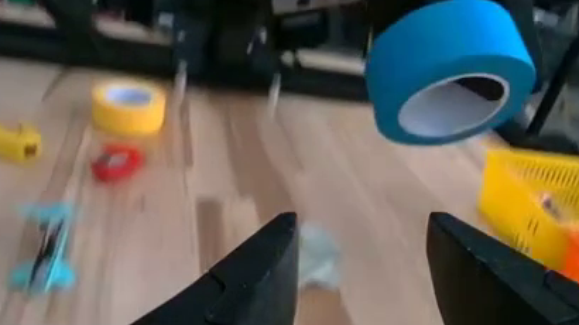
the blue tape roll horizontal side vs hand: Right
gripper approach offset of the blue tape roll: 2.1 inches
